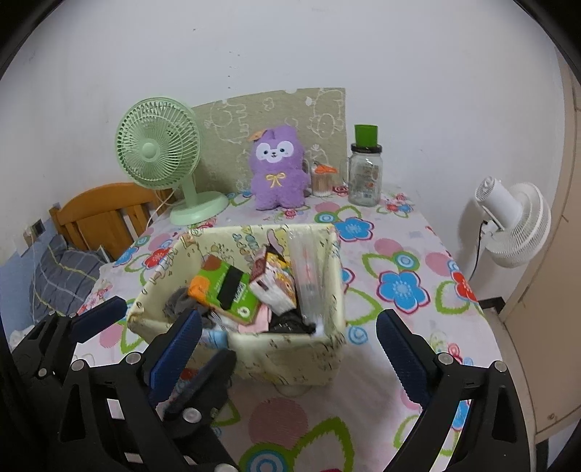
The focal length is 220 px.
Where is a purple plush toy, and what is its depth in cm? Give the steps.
Location: (279, 180)
Endpoints: (251, 169), (302, 165)
Apparent size = sqrt((302 - 251)^2 + (169 - 165)^2) = 51 px
Real size: about 12.2 cm
Depth = focal length * real size / apparent size = 220 * 12.2 / 51 = 52.6 cm
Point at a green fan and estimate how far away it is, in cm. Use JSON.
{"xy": [158, 141], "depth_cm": 35.4}
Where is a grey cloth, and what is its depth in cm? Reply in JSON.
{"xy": [180, 302], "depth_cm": 21.2}
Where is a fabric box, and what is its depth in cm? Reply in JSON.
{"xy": [283, 359], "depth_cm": 15.5}
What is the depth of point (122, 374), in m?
0.054
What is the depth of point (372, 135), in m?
0.403
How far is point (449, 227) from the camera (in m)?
0.645
